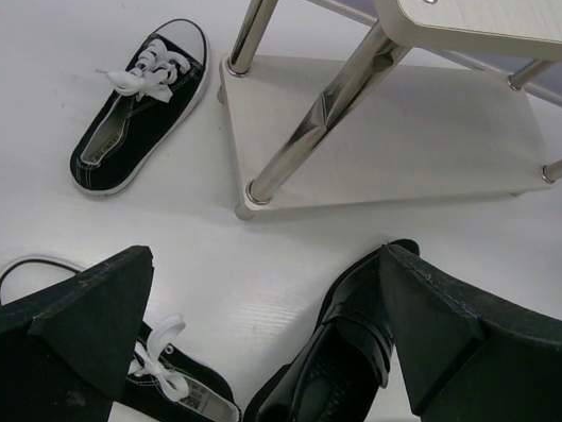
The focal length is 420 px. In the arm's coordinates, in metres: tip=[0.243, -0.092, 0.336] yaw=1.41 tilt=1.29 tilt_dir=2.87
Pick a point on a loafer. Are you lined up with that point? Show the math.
Loafer: pixel (310, 409)
Going straight down, the gripper lands at: (183, 322)
Error right in the image ≈ 0.126 m
Error up in the image ≈ -0.072 m
Image right, in the arm's axes = (cos(yaw), sin(yaw)) = (cos(1.41), sin(1.41)) = (0.160, 0.987)
Image up, in the arm's axes = (-sin(yaw), cos(yaw)) = (-0.987, 0.160)
Move = error right × image right + error up × image up = 0.126 × (0.160, 0.987) + (-0.072) × (-0.987, 0.160) = (0.091, 0.113) m
New position = tip + move = (0.243, -0.092) + (0.091, 0.113) = (0.334, 0.021) m
Length of the move = √(0.091² + 0.113²) = 0.145 m
Lined up (within 0.02 m)? 0.145 ≥ 0.02, so no
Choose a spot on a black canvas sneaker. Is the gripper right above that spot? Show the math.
Black canvas sneaker: pixel (158, 89)
Going straight down, the gripper lands at: (183, 322)
Error right in the image ≈ -0.042 m
Error up in the image ≈ 0.245 m
Image right, in the arm's axes = (cos(yaw), sin(yaw)) = (cos(1.41), sin(1.41)) = (0.160, 0.987)
Image up, in the arm's axes = (-sin(yaw), cos(yaw)) = (-0.987, 0.160)
Move = error right × image right + error up × image up = -0.042 × (0.160, 0.987) + 0.245 × (-0.987, 0.160) = (-0.249, -0.002) m
New position = tip + move = (0.243, -0.092) + (-0.249, -0.002) = (-0.006, -0.094) m
Length of the move = √((-0.249)² + (-0.002)²) = 0.249 m
Lined up (within 0.02 m)? 0.249 ≥ 0.02, so no
